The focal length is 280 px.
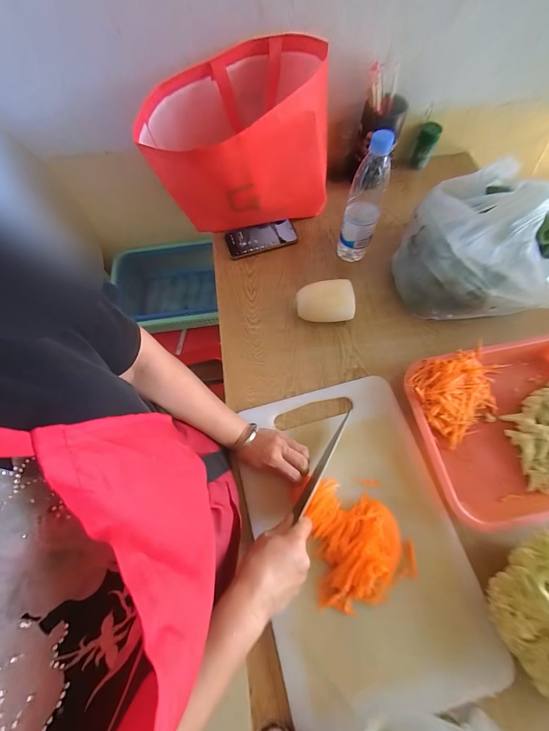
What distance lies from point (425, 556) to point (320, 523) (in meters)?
0.159

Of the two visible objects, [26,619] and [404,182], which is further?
[404,182]

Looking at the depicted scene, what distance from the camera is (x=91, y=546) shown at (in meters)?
0.153

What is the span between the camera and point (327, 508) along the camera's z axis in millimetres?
421

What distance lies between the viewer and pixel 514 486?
441mm

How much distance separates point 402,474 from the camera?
1.472 ft

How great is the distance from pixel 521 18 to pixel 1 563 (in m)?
1.110

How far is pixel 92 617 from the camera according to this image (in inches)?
5.65

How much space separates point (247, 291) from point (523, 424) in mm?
557

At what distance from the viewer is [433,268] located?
48.8 cm

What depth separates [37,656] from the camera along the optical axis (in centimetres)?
12.8

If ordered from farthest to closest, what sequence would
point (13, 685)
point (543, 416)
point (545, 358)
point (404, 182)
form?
point (404, 182), point (545, 358), point (543, 416), point (13, 685)

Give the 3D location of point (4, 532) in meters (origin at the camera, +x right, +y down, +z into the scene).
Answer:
(-0.127, 0.079, 0.129)

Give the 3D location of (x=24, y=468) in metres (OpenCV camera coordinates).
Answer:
(-0.129, 0.053, 0.142)

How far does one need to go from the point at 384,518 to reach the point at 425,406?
188 millimetres

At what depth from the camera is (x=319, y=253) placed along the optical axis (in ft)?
2.095

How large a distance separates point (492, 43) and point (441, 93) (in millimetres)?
115

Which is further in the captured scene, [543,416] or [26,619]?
[543,416]

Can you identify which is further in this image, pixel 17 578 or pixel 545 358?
pixel 545 358

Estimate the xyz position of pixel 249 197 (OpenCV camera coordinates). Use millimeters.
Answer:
(-53, -355, 581)

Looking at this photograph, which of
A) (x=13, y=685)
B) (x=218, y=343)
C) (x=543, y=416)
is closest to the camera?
(x=13, y=685)

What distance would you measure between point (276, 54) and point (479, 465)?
87.0 cm

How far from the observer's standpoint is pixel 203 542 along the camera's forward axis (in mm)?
193
